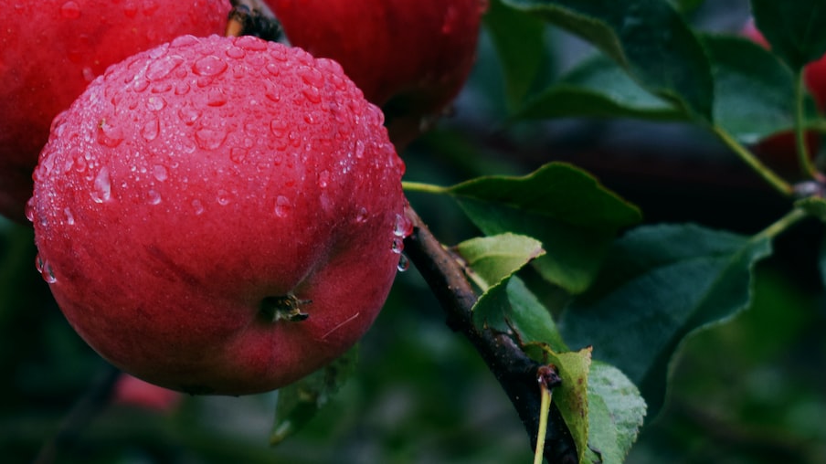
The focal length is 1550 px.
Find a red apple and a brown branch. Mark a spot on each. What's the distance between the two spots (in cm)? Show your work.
Red apple: at (219, 214), depth ≈ 27.8 cm
Brown branch: at (486, 337), depth ≈ 28.3 cm
Gap in the image plane ≈ 5.4 cm
Depth gap = 28.3 − 27.8 = 0.5 cm
Total distance = √(gap in the image plane² + depth gap²) = √(5.4² + 0.5²) = 5.4 cm
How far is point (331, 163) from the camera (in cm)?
28.6
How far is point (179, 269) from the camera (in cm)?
27.9
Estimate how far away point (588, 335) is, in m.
0.36
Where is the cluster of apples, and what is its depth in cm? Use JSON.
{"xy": [157, 91], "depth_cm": 28.8}
